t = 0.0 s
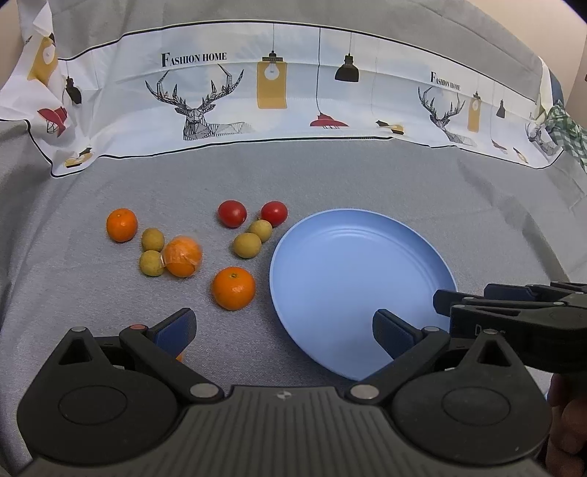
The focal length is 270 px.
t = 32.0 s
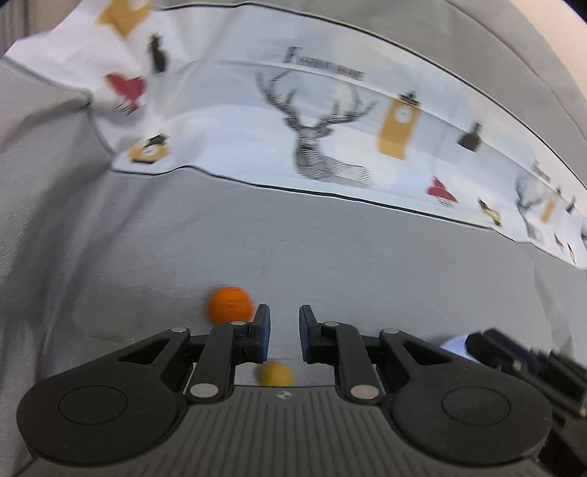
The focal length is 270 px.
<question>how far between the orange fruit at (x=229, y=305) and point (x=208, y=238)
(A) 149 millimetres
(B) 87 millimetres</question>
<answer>(B)</answer>
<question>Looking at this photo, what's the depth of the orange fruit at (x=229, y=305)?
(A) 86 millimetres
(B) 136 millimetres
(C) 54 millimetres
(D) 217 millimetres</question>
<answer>(D)</answer>
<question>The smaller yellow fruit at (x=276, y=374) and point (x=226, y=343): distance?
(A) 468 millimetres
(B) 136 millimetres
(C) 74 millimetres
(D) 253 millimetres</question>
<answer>(B)</answer>
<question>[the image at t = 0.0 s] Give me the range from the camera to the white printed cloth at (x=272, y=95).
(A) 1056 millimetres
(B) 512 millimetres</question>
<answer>(B)</answer>
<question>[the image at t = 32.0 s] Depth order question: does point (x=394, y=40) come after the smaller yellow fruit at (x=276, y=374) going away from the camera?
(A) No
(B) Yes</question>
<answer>(B)</answer>
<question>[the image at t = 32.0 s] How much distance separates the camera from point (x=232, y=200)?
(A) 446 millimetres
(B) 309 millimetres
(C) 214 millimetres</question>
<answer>(B)</answer>
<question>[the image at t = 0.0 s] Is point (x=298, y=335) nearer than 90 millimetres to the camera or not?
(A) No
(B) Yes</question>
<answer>(A)</answer>
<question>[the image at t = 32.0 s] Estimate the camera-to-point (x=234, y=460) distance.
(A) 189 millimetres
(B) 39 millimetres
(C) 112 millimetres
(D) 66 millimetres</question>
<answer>(B)</answer>
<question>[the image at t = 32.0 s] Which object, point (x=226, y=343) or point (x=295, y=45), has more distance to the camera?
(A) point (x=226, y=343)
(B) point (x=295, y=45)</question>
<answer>(B)</answer>
